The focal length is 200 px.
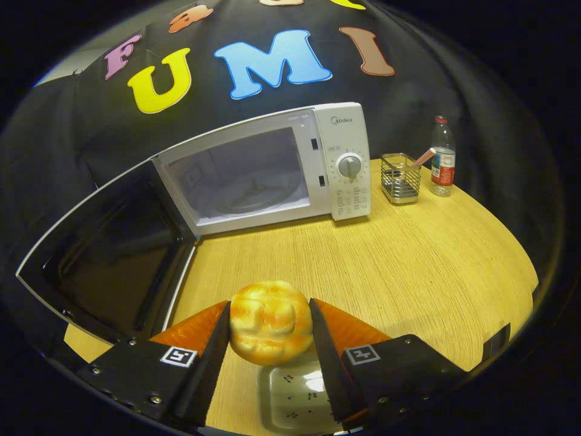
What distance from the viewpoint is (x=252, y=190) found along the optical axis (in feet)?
1.613

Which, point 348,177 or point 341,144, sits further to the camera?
point 348,177

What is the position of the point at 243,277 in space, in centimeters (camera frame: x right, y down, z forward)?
(-7.6, 11.1, 30.5)

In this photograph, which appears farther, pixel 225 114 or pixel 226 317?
pixel 225 114

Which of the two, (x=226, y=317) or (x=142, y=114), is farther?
(x=142, y=114)

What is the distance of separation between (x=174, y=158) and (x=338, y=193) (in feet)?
0.974

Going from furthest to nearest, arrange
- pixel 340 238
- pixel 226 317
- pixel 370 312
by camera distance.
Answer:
pixel 340 238
pixel 370 312
pixel 226 317

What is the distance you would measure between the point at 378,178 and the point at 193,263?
0.517 m

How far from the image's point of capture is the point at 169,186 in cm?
33.4

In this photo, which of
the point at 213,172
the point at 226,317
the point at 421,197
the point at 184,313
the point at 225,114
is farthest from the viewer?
the point at 225,114

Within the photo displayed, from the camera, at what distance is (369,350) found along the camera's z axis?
6.2 centimetres

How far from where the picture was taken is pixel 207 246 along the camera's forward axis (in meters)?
0.404

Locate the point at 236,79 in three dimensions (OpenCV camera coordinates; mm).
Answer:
(-164, -541, 488)

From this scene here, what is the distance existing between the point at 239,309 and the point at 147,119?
83.0cm

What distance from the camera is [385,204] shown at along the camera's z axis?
0.407 metres

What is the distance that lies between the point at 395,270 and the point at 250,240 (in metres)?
0.273

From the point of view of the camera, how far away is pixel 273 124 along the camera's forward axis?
0.891ft

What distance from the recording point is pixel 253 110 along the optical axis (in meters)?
0.569

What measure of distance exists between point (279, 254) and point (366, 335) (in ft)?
0.871

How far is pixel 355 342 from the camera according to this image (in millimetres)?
76

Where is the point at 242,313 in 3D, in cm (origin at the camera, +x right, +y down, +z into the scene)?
(-3.0, 7.3, 11.5)

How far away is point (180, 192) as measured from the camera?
35.7 centimetres

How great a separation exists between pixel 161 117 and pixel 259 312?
0.802 meters
